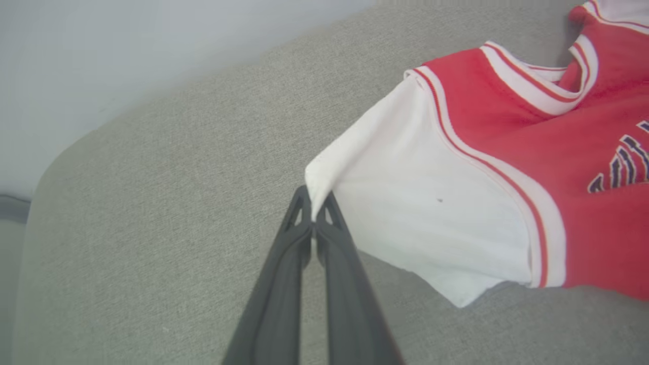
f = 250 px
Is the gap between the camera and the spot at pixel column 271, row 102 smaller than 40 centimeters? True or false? true
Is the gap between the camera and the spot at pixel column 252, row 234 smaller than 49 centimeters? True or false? true
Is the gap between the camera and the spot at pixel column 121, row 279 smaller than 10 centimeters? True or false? false
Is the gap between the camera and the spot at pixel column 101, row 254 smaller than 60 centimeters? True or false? true
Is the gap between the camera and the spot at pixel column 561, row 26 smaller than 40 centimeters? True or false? true
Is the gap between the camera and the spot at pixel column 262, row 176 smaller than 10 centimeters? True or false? false
